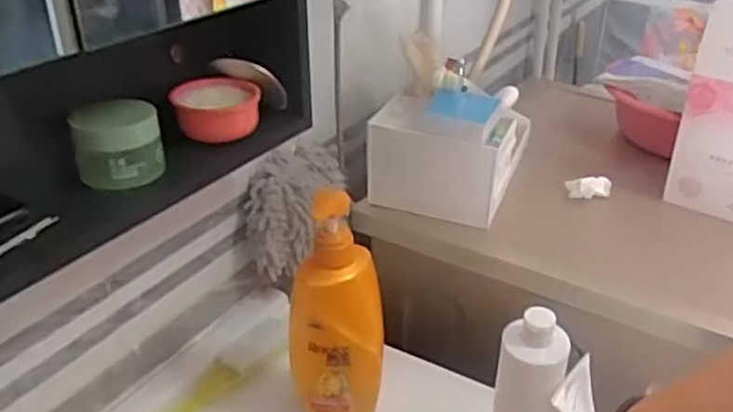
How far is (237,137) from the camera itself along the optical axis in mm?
651

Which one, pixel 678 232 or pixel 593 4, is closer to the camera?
pixel 678 232

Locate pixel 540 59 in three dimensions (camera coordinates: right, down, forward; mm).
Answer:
(392, -328, 1537)

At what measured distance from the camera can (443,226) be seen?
0.845 meters

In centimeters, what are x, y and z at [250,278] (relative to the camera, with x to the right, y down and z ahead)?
(-13.6, 8.8, 88.5)

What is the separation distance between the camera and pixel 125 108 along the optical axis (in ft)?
1.945

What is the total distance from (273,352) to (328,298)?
203 millimetres

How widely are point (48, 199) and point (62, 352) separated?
0.179 metres

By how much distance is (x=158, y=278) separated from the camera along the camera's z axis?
29.39 inches

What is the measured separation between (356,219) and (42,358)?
1.210 ft

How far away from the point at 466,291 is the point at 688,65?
0.501 meters

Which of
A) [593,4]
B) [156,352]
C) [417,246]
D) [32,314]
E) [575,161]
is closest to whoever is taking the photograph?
[32,314]

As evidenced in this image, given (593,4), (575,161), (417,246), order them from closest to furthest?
(417,246)
(575,161)
(593,4)

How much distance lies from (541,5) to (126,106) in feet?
3.348

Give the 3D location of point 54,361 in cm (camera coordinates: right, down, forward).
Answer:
(-26.9, 13.7, 66.7)

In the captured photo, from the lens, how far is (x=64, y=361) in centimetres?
67.8

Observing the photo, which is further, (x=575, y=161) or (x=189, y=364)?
(x=575, y=161)

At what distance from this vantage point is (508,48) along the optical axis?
136.4 centimetres

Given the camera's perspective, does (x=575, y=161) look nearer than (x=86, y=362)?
No

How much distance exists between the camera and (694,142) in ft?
2.743

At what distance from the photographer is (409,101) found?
0.901m

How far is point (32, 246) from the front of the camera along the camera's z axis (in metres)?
0.520

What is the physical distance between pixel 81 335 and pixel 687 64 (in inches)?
33.97
